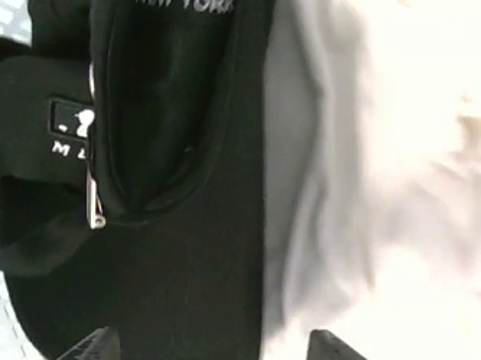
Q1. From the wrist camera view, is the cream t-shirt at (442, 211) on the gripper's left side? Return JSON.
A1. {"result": false}

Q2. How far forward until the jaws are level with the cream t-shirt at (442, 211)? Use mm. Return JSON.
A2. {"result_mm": 44}

